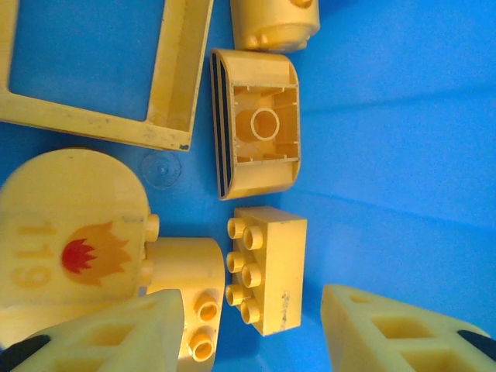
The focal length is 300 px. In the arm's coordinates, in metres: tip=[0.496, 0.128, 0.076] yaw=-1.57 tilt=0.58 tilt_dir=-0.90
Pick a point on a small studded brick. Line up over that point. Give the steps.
Small studded brick: pixel (266, 267)
Where the gripper would land: (213, 266)
Error right in the picture ≈ 0.018 m
Error up in the picture ≈ 0.000 m
Picture right, in the arm's axes = (cos(yaw), sin(yaw)) = (cos(-1.57), sin(-1.57)) = (0.001, -1.000)
Picture up, in the arm's axes = (-sin(yaw), cos(yaw)) = (1.000, 0.001)
Move = error right × picture right + error up × picture up = 0.018 × (0.001, -1.000) + 0.000 × (1.000, 0.001) = (0.000, -0.018) m
New position = tip + move = (0.496, 0.128) + (0.000, -0.018) = (0.496, 0.110) m
Length of the move = √(0.000² + (-0.018)²) = 0.018 m
Lined up to begin with (within 0.02 m)? 0.018 < 0.02, so yes
